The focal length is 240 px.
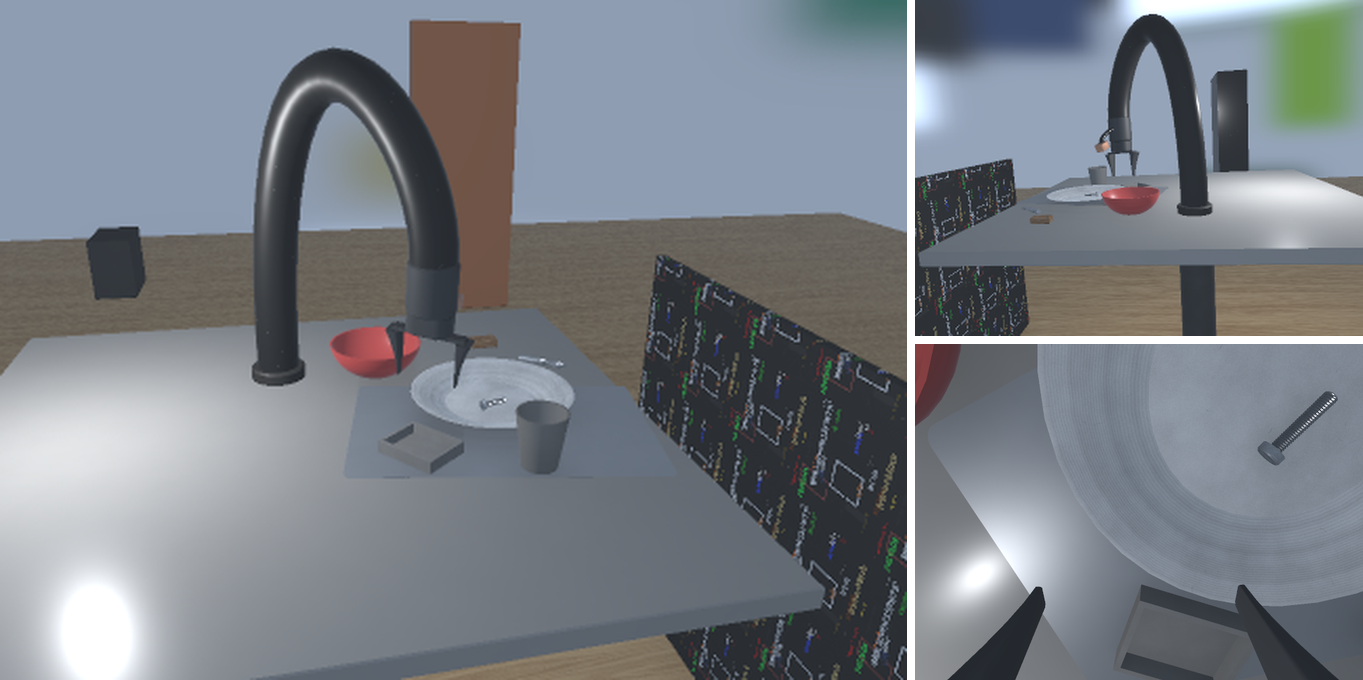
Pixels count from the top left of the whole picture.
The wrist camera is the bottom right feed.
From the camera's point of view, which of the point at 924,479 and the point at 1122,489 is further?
the point at 924,479

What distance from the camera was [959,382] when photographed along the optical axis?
0.15 m

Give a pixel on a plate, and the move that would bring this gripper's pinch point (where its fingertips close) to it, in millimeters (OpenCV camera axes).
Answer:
[1204, 466], offset (40, -66, 40)

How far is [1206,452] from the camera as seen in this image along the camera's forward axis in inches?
5.75

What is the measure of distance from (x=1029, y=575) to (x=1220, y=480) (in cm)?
16.2

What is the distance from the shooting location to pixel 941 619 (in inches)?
8.51

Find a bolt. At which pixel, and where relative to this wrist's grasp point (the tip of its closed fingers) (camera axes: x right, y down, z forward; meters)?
(1297, 428), offset (0.084, -0.083, 0.019)

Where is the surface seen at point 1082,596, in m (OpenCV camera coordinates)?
(-0.047, 0.069, 0.195)

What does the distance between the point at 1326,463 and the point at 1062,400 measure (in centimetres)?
15.6

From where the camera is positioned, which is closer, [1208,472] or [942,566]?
[1208,472]

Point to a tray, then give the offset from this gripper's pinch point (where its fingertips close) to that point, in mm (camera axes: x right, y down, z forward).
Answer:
[1181,639], offset (35, 69, 90)

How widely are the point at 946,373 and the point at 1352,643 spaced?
320 millimetres

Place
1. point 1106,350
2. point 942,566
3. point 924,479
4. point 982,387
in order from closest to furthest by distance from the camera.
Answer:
point 1106,350
point 982,387
point 924,479
point 942,566

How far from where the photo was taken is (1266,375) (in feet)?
0.43

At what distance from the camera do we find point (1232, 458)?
146mm

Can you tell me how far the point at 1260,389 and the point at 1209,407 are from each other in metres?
0.03

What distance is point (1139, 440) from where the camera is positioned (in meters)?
0.14

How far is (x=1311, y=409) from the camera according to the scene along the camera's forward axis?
12.6 centimetres

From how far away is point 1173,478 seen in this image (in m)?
0.15

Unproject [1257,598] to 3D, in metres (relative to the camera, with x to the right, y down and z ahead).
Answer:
(0.077, 0.056, 0.156)
